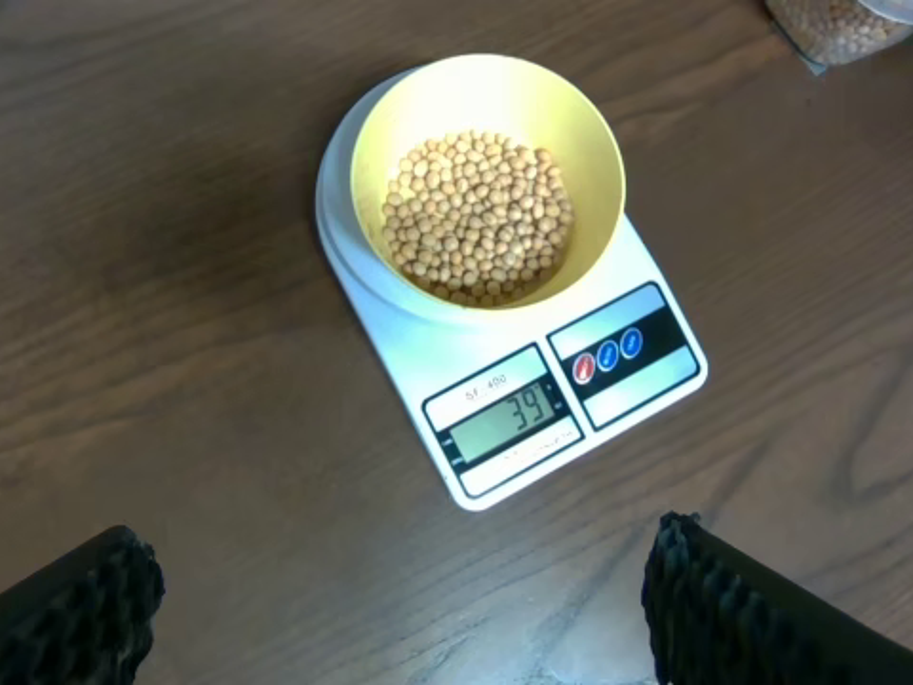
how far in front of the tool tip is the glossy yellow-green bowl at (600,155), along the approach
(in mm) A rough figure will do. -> 217
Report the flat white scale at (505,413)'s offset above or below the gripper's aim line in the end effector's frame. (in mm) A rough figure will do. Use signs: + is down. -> 96
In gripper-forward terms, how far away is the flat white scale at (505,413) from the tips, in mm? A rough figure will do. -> 193
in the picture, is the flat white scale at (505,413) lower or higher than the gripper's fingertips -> higher
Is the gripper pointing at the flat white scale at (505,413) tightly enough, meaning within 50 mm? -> no
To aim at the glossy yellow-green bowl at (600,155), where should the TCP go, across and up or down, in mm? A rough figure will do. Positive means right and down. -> (89, -26)
